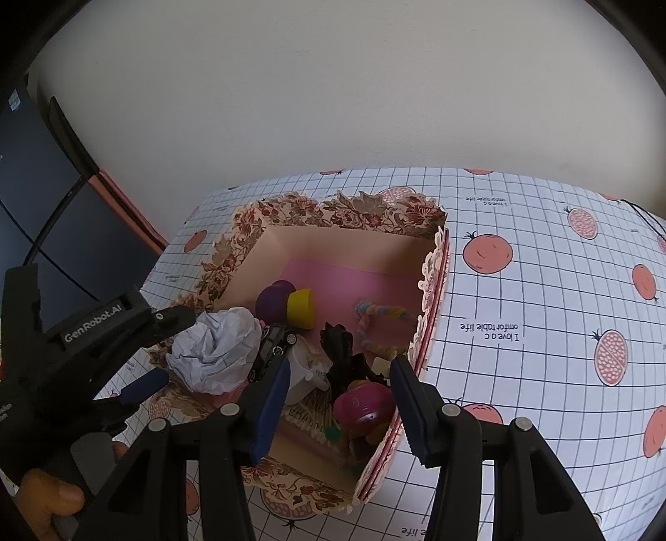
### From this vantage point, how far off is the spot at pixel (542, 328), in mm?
198 millimeters

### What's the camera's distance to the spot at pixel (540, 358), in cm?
18.3 centimeters

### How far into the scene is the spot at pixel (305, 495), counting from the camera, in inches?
4.5 inches

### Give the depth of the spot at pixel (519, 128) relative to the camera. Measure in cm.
28.3 centimeters

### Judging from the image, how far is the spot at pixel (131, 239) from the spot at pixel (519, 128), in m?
1.464 meters

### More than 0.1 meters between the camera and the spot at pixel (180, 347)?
Yep

